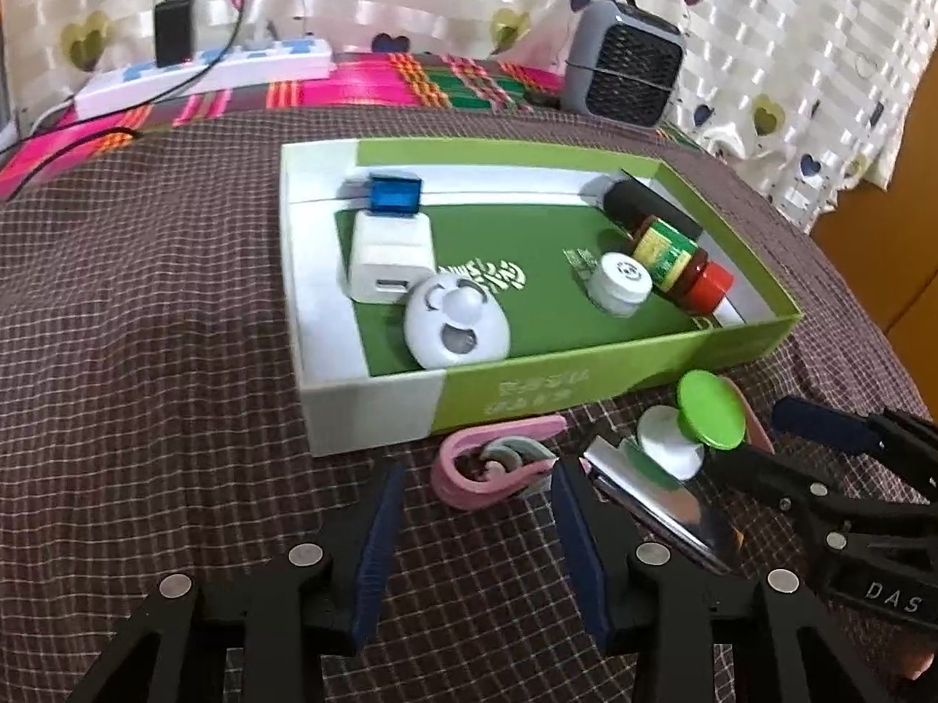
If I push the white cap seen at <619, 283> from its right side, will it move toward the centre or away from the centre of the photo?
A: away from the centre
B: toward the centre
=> B: toward the centre
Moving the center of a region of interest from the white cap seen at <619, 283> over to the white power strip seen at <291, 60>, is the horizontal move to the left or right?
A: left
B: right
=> A: left
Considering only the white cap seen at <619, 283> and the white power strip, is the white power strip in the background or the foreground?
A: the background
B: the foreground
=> A: the background
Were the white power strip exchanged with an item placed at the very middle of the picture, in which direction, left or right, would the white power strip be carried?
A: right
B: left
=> A: right
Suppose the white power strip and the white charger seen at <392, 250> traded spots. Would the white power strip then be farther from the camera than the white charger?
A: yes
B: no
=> B: no
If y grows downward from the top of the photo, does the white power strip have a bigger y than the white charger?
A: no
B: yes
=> A: no
